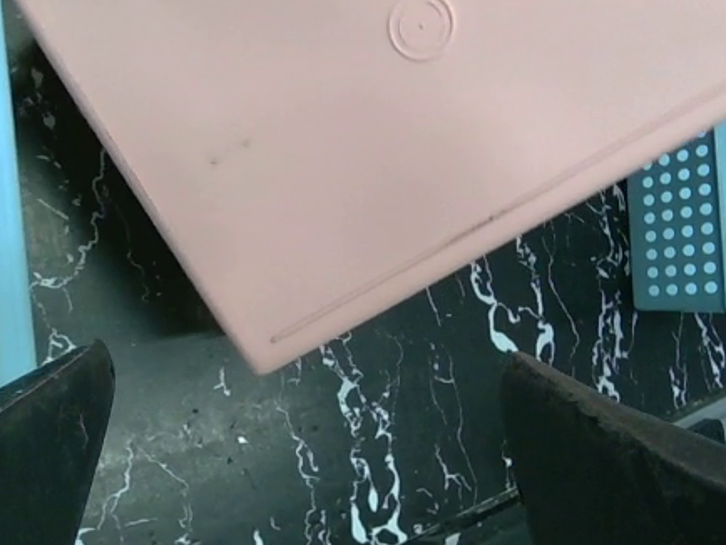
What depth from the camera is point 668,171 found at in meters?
0.537

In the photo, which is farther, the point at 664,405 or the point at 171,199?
the point at 664,405

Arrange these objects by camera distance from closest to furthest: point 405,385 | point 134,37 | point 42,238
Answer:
point 134,37 < point 42,238 < point 405,385

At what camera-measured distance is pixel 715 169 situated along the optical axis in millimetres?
507

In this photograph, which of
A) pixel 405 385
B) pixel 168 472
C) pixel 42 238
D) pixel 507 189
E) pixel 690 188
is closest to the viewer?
pixel 507 189

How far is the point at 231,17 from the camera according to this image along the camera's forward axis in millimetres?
219

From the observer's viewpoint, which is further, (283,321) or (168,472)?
(168,472)

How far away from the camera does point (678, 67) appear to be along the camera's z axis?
0.233m

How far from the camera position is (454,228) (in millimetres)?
239

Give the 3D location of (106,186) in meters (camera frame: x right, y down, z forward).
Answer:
(-0.133, -0.045, 0.329)

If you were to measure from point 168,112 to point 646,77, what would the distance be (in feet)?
0.542

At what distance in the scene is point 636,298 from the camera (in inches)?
22.30

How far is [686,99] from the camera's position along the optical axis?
0.235m

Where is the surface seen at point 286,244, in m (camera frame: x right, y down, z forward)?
(-0.028, -0.010, 0.237)

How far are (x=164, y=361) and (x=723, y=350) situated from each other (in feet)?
1.781

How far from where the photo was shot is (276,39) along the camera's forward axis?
8.73 inches

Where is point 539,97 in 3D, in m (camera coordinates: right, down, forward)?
(0.061, -0.060, 0.232)

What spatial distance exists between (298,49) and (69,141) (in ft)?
0.523

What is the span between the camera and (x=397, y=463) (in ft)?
1.381

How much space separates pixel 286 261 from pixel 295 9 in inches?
3.41

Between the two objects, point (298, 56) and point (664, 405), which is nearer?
point (298, 56)

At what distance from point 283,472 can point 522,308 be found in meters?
0.222

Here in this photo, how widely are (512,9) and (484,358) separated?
288mm
